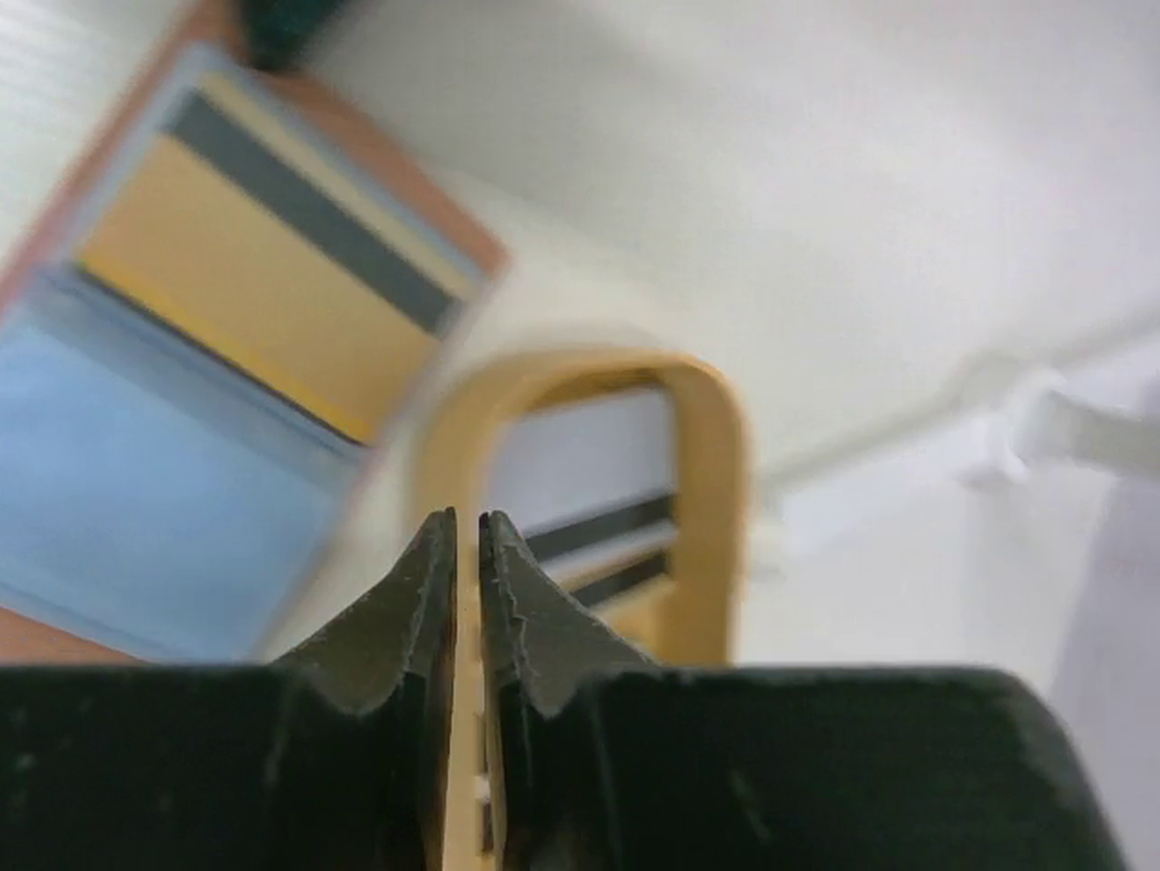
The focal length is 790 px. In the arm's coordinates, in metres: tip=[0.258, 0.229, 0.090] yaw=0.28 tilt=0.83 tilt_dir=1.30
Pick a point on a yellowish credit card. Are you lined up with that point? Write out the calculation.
Yellowish credit card: pixel (237, 288)
Where the gripper would land, going straight down: (323, 445)
Error right in the image: about -0.023 m
Error up in the image: about 0.043 m
Image right, in the arm's axes = (cos(yaw), sin(yaw)) = (cos(0.28), sin(0.28)) = (0.961, 0.276)
Image up, in the arm's axes = (-sin(yaw), cos(yaw)) = (-0.276, 0.961)
Move = error right * image right + error up * image up = -0.023 * (0.961, 0.276) + 0.043 * (-0.276, 0.961) = (-0.034, 0.035) m
Target = tip + move = (0.258, 0.229) + (-0.034, 0.035) = (0.224, 0.264) m
Distance to move = sqrt((-0.034)^2 + 0.035^2) = 0.049 m
Lined up (within 0.02 m)? 0.049 >= 0.02, so no
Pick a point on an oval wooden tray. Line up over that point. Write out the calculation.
Oval wooden tray: pixel (718, 489)
Where the gripper would land, going straight down: (323, 445)
Error right in the image: about 0.119 m
Error up in the image: about -0.021 m
Image right, in the arm's axes = (cos(yaw), sin(yaw)) = (cos(0.28), sin(0.28)) = (0.961, 0.276)
Image up, in the arm's axes = (-sin(yaw), cos(yaw)) = (-0.276, 0.961)
Move = error right * image right + error up * image up = 0.119 * (0.961, 0.276) + (-0.021) * (-0.276, 0.961) = (0.120, 0.013) m
Target = tip + move = (0.258, 0.229) + (0.120, 0.013) = (0.378, 0.242) m
Distance to move = sqrt(0.120^2 + 0.013^2) = 0.121 m
Lined up already (within 0.02 m)? 0.121 >= 0.02, so no
